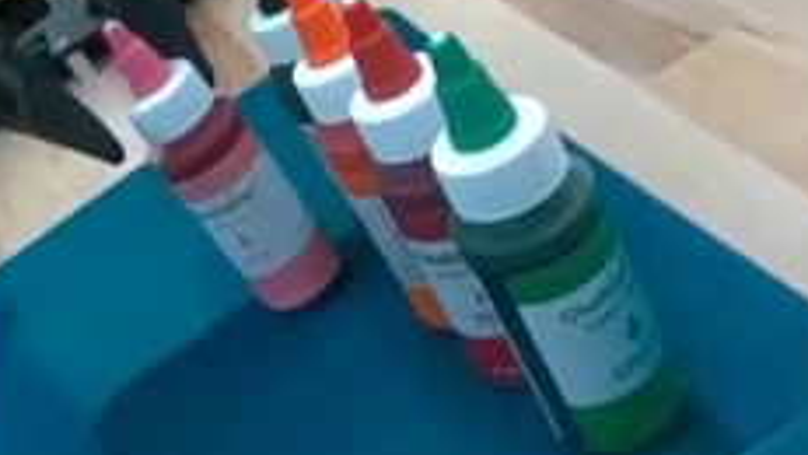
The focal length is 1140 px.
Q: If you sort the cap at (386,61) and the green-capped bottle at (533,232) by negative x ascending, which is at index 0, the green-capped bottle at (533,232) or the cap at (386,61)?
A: The green-capped bottle.
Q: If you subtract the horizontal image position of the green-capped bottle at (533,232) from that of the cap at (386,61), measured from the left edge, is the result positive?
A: No.
